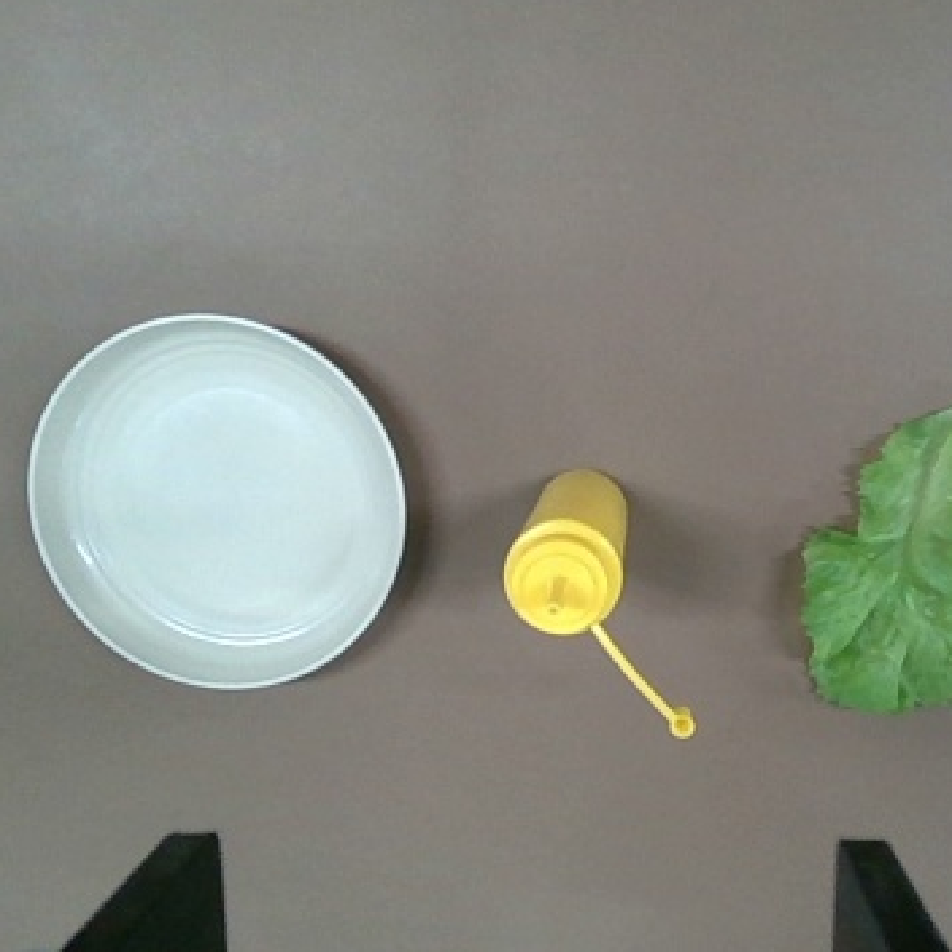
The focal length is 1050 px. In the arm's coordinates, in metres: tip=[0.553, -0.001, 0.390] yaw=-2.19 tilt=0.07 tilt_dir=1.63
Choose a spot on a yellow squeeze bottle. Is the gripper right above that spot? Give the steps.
Yellow squeeze bottle: pixel (567, 554)
Spot straight below the gripper: (612, 512)
Offset right in the picture ≈ -0.015 m
Offset up in the picture ≈ -0.006 m
Picture right, in the arm's axes = (cos(yaw), sin(yaw)) = (cos(-2.19), sin(-2.19)) = (-0.580, -0.814)
Picture up, in the arm's axes = (-sin(yaw), cos(yaw)) = (0.814, -0.580)
Move = offset right × picture right + offset up × picture up = -0.015 × (-0.580, -0.814) + (-0.006) × (0.814, -0.580) = (0.004, 0.016) m
New position = tip + move = (0.553, -0.001) + (0.004, 0.016) = (0.557, 0.015) m
Distance to move = √(0.004² + 0.016²) = 0.016 m
Lined up (within 0.02 m)? 0.016 < 0.02, so yes
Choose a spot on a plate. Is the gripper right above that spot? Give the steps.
Plate: pixel (214, 481)
Spot straight below the gripper: (612, 512)
Offset right in the picture ≈ -0.215 m
Offset up in the picture ≈ 0.002 m
Picture right, in the arm's axes = (cos(yaw), sin(yaw)) = (cos(-2.19), sin(-2.19)) = (-0.580, -0.814)
Picture up, in the arm's axes = (-sin(yaw), cos(yaw)) = (0.814, -0.580)
Move = offset right × picture right + offset up × picture up = -0.215 × (-0.580, -0.814) + 0.002 × (0.814, -0.580) = (0.126, 0.174) m
New position = tip + move = (0.553, -0.001) + (0.126, 0.174) = (0.679, 0.173) m
Distance to move = √(0.126² + 0.174²) = 0.215 m
Lined up (within 0.02 m)? 0.215 ≥ 0.02, so no
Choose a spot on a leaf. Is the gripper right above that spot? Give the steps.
Leaf: pixel (910, 608)
Spot straight below the gripper: (612, 512)
Offset right in the picture ≈ 0.150 m
Offset up in the picture ≈ -0.065 m
Picture right, in the arm's axes = (cos(yaw), sin(yaw)) = (cos(-2.19), sin(-2.19)) = (-0.580, -0.814)
Picture up, in the arm's axes = (-sin(yaw), cos(yaw)) = (0.814, -0.580)
Move = offset right × picture right + offset up × picture up = 0.150 × (-0.580, -0.814) + (-0.065) × (0.814, -0.580) = (-0.140, -0.084) m
New position = tip + move = (0.553, -0.001) + (-0.140, -0.084) = (0.413, -0.085) m
Distance to move = √((-0.140)² + (-0.084)²) = 0.163 m
Lined up (within 0.02 m)? 0.163 ≥ 0.02, so no
